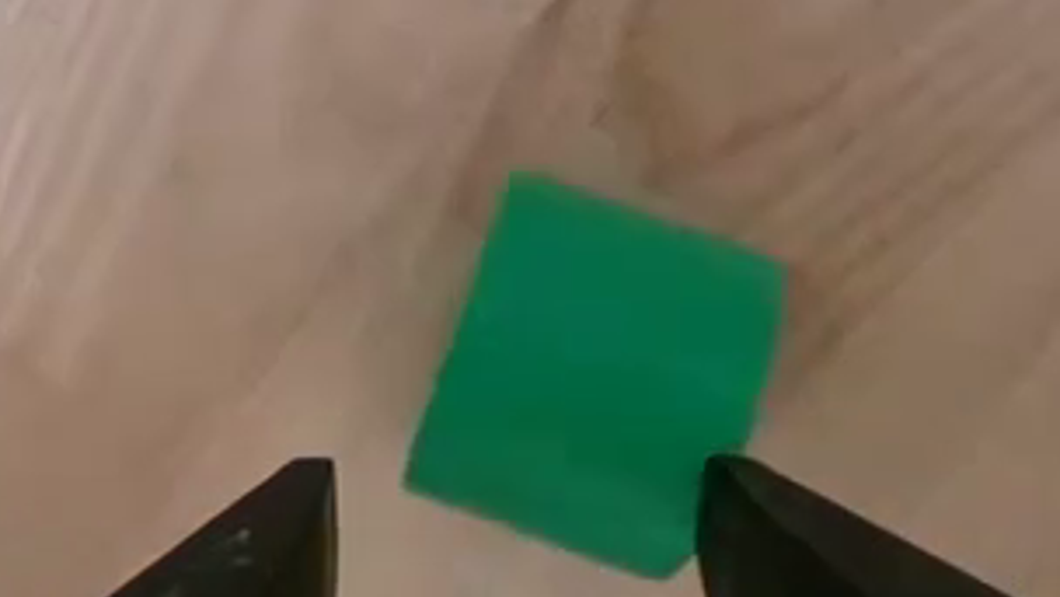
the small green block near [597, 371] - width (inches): 1.2
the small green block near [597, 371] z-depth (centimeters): 10.9
